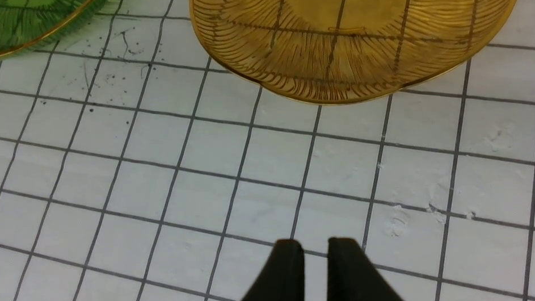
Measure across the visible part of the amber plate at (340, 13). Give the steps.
Physical size ≈ 21.7 cm
Edge pixels: (191, 16), (508, 16)
Size in the image = 508 - 191 = 317 px
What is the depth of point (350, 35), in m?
0.38
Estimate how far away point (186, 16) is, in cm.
42.3
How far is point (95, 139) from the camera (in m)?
0.40
